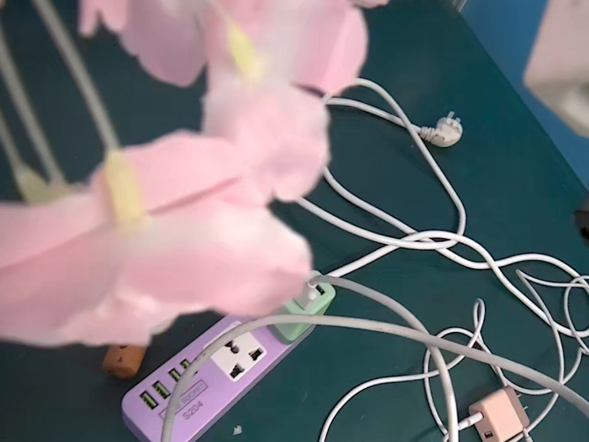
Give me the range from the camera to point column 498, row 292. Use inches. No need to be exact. 18
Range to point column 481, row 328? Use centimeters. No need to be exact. 43
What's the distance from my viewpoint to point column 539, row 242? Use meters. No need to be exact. 0.52
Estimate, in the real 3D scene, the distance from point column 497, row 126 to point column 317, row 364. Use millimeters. 449
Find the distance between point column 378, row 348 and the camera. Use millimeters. 388
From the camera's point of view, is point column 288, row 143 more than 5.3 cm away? yes
